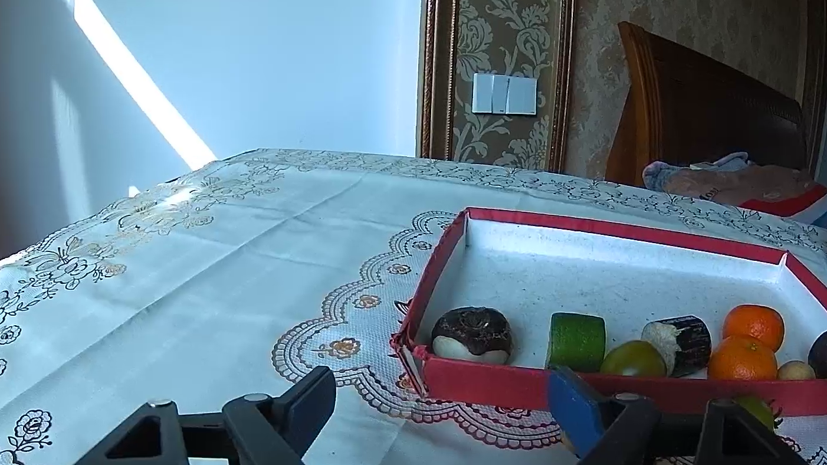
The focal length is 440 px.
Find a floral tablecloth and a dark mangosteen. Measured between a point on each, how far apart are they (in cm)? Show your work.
Floral tablecloth: at (212, 259), depth ~ 33.3 cm
Dark mangosteen: at (474, 333), depth ~ 22.3 cm
Gap in the image plane ~ 21.2 cm
Depth gap = 33.3 - 22.3 = 11.0 cm
Total distance = sqrt(gap in the image plane**2 + depth gap**2) = sqrt(21.2**2 + 11.0**2) = 23.9 cm
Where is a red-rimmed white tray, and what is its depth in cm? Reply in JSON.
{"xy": [618, 384], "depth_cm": 18.5}
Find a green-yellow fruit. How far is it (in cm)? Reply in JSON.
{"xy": [633, 359], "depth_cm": 19.9}
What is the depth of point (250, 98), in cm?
77.7
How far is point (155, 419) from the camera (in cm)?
8.2
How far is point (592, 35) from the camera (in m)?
1.055
